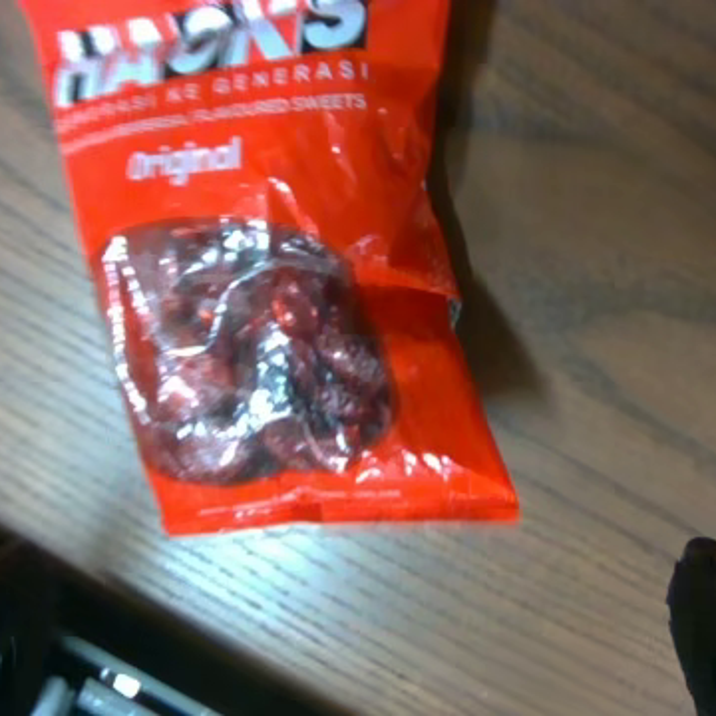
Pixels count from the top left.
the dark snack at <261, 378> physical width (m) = 0.065
